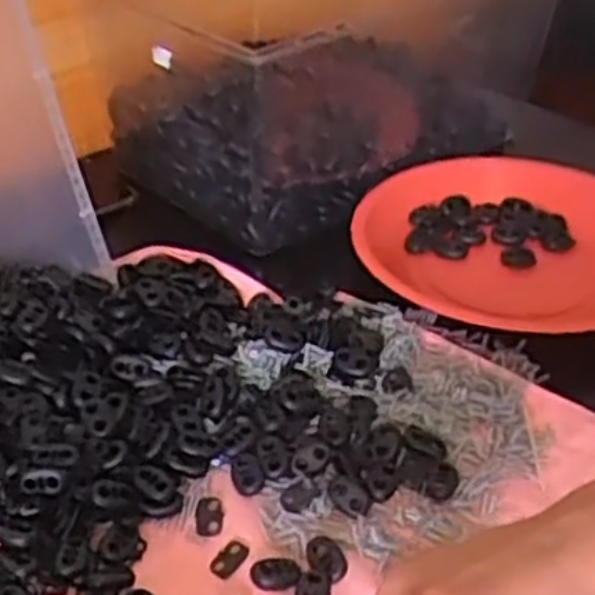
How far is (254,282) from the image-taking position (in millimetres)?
570

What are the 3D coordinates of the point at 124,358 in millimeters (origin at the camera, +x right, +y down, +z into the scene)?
(-90, 32, 491)

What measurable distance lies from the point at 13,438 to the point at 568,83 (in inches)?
24.50

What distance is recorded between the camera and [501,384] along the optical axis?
1.678ft

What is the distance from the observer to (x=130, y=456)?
447 millimetres

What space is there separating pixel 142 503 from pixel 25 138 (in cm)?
23.4

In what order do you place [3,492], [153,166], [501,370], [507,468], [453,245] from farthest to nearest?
[153,166]
[453,245]
[501,370]
[507,468]
[3,492]

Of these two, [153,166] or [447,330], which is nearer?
[447,330]

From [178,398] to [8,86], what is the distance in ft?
0.66

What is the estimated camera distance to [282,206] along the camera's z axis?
0.61 m

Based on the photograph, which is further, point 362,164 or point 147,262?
point 362,164

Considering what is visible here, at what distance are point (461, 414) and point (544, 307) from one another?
0.396 ft

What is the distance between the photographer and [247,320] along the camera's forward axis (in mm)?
533

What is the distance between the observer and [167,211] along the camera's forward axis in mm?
667

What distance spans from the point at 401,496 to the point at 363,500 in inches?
0.76

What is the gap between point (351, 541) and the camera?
0.42 meters

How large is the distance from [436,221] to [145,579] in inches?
13.00

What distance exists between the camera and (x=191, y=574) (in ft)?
1.34

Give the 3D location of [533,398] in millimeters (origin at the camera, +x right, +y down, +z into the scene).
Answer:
(124, 53, 505)

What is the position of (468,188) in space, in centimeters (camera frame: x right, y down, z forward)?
(11.8, -7.5, 67.1)

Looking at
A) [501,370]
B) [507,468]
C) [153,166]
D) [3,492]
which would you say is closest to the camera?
[3,492]

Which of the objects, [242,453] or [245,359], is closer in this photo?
[242,453]

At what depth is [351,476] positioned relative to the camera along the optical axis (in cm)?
45.1
